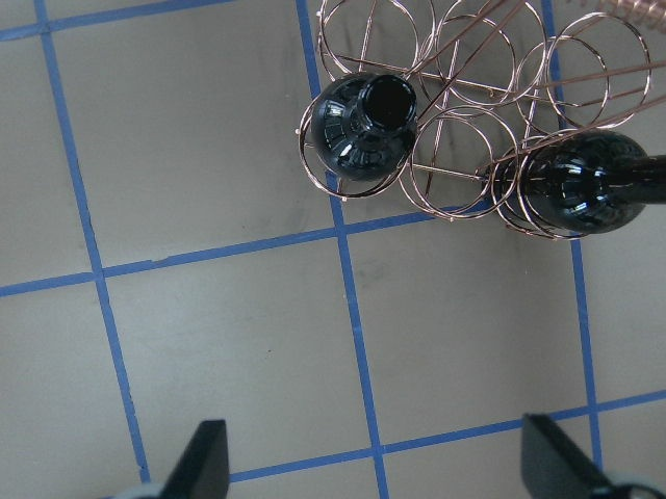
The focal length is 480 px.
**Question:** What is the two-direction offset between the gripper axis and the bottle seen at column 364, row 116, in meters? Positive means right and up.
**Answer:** (0.002, 0.112)

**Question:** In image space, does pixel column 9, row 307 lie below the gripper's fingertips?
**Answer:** no

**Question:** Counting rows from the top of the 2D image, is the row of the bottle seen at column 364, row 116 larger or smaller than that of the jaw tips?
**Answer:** smaller

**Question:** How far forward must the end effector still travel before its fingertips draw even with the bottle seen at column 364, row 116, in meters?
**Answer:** 0.078

